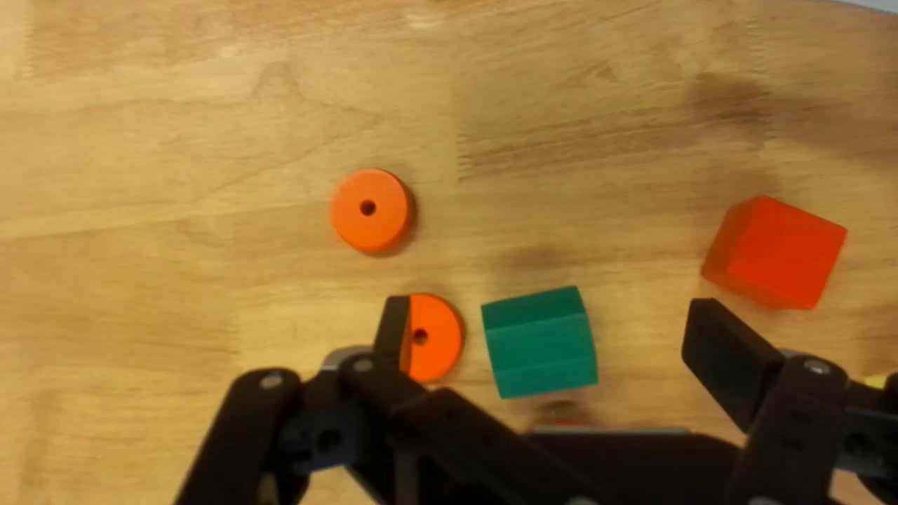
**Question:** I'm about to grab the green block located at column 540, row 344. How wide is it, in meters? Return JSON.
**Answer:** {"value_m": 0.038}

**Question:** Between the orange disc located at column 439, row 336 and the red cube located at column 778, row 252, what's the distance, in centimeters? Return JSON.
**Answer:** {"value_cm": 13.1}

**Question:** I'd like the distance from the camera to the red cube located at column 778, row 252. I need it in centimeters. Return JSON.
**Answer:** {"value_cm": 18.6}

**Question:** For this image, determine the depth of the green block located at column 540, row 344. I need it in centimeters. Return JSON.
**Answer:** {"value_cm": 18.6}

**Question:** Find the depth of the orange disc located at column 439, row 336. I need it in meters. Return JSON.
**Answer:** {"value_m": 0.215}

